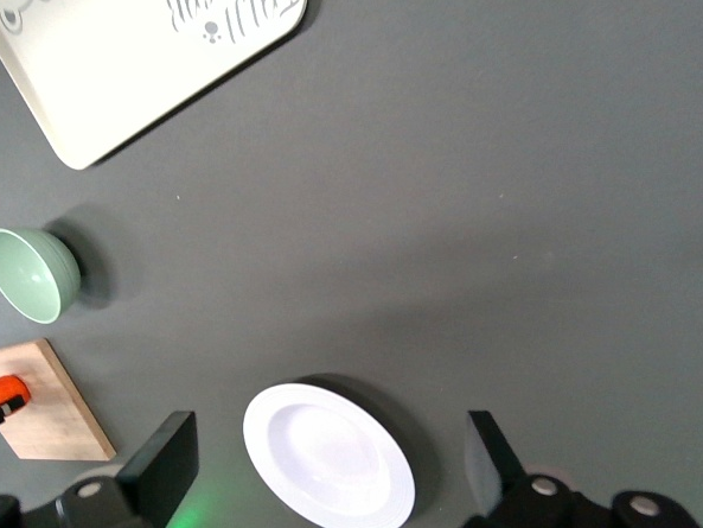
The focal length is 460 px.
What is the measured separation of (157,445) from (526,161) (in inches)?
12.47

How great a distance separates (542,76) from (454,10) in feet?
0.259

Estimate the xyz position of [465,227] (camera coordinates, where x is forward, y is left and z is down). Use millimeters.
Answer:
(387, -96, -31)

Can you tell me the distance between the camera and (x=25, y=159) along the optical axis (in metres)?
0.582

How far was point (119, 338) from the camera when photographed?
65.6 cm

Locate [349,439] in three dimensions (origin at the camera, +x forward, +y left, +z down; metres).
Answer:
(0.529, 0.003, 0.203)

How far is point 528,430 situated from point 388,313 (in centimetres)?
17.5

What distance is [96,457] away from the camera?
0.809m

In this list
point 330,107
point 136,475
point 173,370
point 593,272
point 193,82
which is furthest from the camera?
point 173,370

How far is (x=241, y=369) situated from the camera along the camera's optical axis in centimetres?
57.6

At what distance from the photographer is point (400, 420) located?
50.3cm

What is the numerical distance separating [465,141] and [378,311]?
18.4 cm

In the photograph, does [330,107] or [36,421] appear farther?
[36,421]

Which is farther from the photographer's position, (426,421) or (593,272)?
(426,421)

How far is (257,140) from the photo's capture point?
435 mm

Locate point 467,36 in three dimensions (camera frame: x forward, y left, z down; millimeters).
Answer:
(330, -84, -165)

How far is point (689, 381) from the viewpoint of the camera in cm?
36.2

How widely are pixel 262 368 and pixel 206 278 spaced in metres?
0.128

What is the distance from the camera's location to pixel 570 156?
33.4 centimetres

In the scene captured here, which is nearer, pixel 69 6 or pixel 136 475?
pixel 136 475

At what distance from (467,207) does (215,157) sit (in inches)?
10.03

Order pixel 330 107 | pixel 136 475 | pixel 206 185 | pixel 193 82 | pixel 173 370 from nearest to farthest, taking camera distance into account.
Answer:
pixel 136 475, pixel 330 107, pixel 193 82, pixel 206 185, pixel 173 370

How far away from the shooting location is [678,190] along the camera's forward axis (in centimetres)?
31.5
